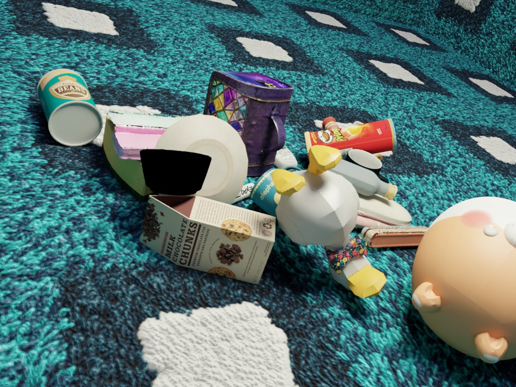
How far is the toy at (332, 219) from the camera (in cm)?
89.1
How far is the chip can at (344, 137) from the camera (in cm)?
126.7
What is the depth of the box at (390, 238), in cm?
109.3
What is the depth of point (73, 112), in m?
1.000
